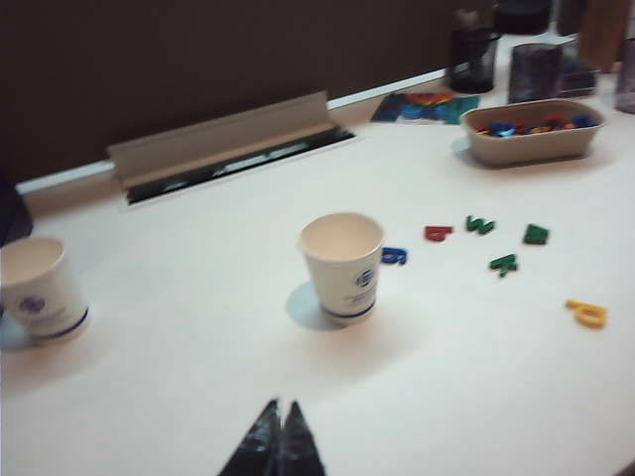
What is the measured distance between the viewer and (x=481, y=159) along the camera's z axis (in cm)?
63.1

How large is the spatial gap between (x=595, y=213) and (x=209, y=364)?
17.66 inches

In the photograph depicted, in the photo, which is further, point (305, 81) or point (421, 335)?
point (305, 81)

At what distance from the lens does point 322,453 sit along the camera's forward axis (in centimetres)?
31.6

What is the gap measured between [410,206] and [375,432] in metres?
0.31

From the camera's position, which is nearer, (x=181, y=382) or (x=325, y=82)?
(x=181, y=382)

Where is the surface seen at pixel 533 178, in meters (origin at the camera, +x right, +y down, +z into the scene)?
(0.271, -0.080, 0.592)

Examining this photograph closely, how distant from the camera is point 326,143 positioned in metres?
0.74

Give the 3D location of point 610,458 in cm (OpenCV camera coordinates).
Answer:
(18.7, 14.5, 29.6)

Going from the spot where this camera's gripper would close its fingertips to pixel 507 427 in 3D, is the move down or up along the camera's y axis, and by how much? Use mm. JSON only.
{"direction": "down", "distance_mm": 96}

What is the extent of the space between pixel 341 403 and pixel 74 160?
57.3 centimetres

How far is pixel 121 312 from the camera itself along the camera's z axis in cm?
45.0

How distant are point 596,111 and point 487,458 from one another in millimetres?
528

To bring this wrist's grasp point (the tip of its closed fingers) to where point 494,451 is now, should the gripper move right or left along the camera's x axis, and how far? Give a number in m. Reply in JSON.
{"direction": "right", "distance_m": 0.124}

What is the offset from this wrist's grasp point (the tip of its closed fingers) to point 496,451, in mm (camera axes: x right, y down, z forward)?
(125, 106, 212)

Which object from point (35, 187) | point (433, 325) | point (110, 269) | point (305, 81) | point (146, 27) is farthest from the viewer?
point (305, 81)

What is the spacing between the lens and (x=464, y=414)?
1.087 feet

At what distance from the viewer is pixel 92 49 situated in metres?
0.62

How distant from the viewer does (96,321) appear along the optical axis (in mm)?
444

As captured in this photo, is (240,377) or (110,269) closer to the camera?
(240,377)

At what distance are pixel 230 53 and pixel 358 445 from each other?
611 mm

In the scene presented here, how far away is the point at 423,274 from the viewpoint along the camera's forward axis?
1.505ft

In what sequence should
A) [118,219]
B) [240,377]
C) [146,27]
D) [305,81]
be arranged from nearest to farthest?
[240,377] → [118,219] → [146,27] → [305,81]

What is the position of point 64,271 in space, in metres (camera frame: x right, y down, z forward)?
(-0.228, 0.028, 0.395)

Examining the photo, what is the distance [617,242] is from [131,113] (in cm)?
66.5

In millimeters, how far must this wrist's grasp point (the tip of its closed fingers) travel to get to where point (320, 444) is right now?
251

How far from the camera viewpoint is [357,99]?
88.0cm
